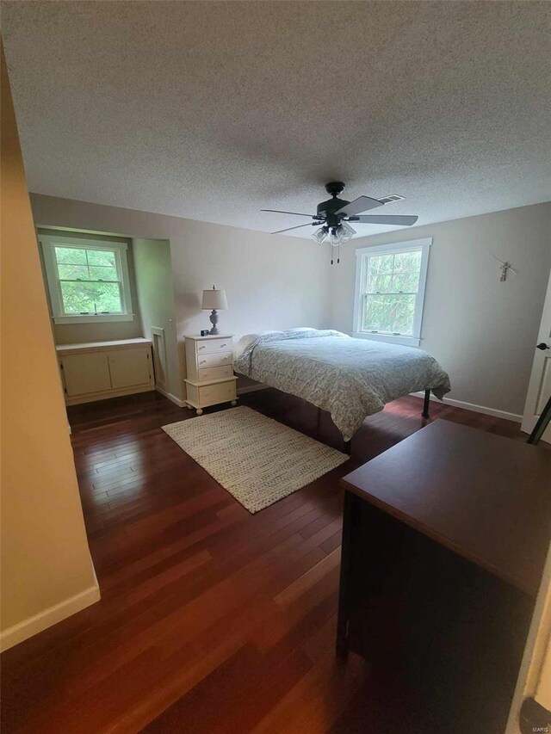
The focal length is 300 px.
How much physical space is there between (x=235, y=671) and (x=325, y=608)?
46 centimetres

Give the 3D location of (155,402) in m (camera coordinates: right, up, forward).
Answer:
(-1.67, -0.49, 4.12)

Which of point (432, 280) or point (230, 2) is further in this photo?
point (432, 280)

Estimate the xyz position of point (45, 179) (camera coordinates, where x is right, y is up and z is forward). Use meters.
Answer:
(-1.89, 1.54, 2.44)

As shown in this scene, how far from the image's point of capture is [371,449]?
2840 millimetres

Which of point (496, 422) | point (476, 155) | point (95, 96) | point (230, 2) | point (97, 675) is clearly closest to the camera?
point (230, 2)

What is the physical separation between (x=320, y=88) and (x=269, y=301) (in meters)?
3.24

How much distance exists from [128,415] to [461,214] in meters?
4.69

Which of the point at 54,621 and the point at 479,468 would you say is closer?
the point at 479,468

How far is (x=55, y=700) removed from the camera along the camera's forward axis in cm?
109

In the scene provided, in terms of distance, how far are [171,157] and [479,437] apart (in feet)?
8.23

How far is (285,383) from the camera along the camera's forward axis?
3.22 meters

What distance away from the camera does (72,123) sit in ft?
5.45

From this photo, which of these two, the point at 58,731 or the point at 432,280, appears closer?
the point at 58,731

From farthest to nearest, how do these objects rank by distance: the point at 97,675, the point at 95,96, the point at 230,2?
the point at 95,96 → the point at 97,675 → the point at 230,2

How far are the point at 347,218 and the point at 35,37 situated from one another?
213cm

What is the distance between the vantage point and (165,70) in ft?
4.22

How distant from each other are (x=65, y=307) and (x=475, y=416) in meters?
5.52

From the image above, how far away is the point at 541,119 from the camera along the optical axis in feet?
5.31

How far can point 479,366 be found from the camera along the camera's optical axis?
146 inches

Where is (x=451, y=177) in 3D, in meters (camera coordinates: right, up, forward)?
(1.44, 1.55, 2.42)

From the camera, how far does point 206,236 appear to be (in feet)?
12.5

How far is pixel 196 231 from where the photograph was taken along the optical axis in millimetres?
3709
